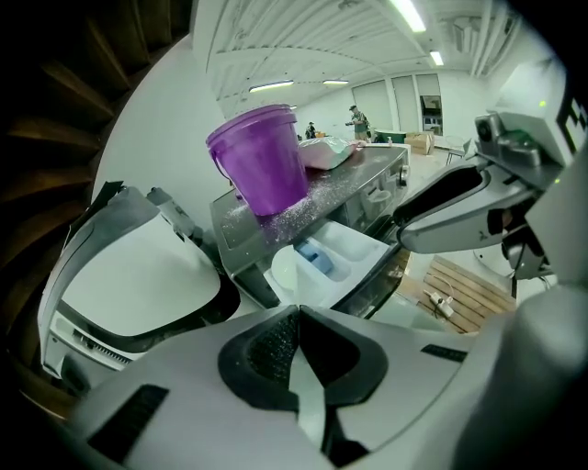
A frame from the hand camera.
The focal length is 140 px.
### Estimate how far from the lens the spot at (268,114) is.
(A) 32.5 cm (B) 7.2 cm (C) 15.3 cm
C

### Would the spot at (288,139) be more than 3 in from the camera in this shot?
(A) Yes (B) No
A

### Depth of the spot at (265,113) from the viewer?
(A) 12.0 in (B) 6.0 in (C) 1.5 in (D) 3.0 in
B

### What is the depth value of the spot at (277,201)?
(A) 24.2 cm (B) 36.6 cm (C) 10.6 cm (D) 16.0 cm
A

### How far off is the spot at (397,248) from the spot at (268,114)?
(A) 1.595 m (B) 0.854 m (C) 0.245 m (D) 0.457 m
C

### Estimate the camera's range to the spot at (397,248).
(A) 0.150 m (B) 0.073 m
A

